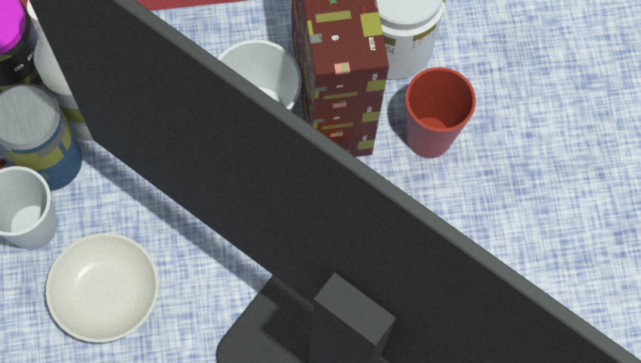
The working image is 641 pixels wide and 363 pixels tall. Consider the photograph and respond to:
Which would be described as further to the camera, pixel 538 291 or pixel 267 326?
pixel 267 326

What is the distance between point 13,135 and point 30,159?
32 mm

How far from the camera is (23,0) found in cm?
220.6

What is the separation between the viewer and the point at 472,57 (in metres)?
1.165

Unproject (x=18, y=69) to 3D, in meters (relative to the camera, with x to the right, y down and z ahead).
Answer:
(-0.288, -0.107, 1.041)

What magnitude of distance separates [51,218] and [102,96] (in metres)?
0.247

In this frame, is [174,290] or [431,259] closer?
[431,259]

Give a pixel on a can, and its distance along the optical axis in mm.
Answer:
(38, 134), 992 mm

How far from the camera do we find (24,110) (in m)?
1.000

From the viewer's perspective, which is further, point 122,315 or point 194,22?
point 194,22

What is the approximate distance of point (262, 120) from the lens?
2.051 feet

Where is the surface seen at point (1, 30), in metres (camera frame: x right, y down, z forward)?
(-0.292, -0.138, 1.002)

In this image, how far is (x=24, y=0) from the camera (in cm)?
220.6

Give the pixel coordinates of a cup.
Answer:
(437, 109)

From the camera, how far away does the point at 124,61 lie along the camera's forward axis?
71.4 centimetres

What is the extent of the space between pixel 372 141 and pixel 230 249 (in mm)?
177

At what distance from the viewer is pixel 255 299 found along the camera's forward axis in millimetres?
1061

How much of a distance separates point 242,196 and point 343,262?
0.094 m

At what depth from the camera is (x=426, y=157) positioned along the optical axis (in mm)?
1122
